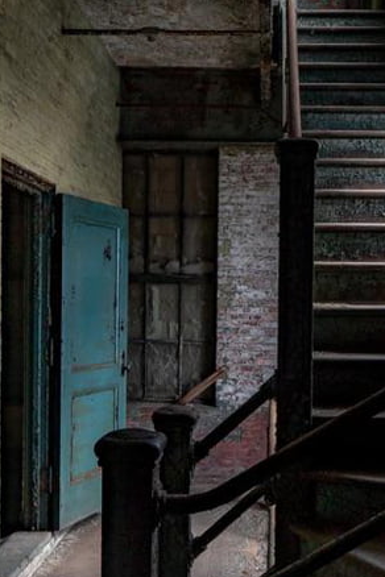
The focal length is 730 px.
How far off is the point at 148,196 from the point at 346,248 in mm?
3351

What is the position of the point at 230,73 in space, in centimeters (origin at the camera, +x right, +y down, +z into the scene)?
(37, -201, 690)

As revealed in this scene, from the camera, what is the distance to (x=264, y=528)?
17.5ft

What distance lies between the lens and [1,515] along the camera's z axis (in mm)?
4962

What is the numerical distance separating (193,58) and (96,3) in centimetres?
139

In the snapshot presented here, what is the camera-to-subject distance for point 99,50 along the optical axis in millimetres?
6244

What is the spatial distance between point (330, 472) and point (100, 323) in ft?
9.50

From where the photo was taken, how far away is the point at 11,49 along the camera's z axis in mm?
4240

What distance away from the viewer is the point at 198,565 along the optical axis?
4.52 m

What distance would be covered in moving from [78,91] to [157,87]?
58.6 inches

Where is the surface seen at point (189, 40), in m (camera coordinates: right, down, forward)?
(-0.01, -2.04, 6.10)

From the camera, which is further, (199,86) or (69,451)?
(199,86)

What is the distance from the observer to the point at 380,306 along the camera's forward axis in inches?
138

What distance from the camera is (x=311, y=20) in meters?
6.51

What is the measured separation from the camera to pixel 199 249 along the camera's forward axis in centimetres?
691

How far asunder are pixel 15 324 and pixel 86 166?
1596 millimetres

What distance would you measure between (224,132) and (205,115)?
0.25 metres

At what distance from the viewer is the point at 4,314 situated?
492 cm

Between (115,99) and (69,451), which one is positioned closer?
(69,451)

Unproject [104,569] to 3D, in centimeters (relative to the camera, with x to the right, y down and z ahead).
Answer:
(-22, 73, 187)
